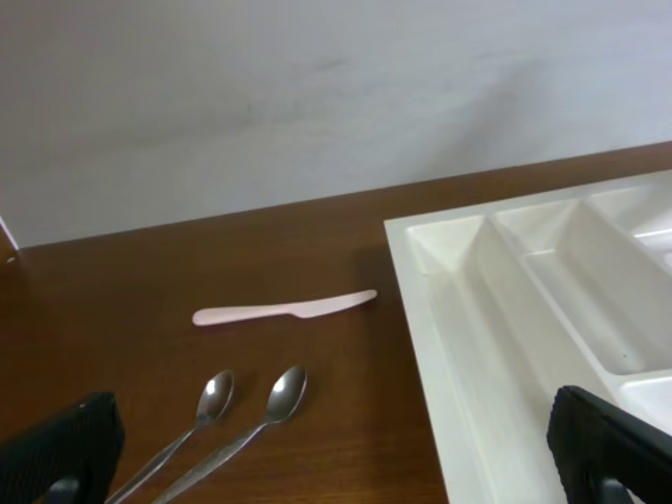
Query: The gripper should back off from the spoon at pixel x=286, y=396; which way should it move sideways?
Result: right
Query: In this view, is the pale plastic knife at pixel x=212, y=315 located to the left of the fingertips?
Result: yes
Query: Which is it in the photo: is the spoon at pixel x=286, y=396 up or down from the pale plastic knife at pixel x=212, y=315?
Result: down
